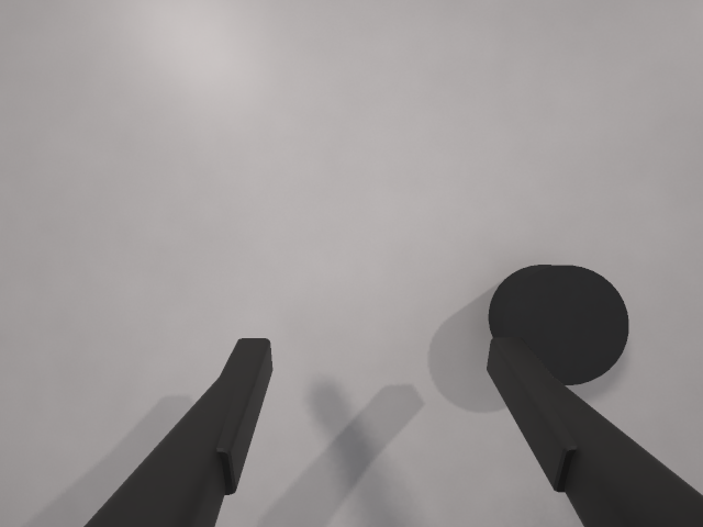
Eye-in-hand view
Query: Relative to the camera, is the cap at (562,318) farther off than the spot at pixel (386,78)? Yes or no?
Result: no
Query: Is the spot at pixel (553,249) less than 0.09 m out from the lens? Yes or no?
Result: no
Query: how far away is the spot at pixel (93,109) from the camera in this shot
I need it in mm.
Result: It's roughly 155 mm from the lens.
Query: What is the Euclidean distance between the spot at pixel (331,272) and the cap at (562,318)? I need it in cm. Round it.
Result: Estimated: 8 cm.
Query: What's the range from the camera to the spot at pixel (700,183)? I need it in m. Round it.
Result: Estimated at 0.14 m.
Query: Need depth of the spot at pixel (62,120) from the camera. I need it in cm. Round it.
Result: It's 16 cm away.
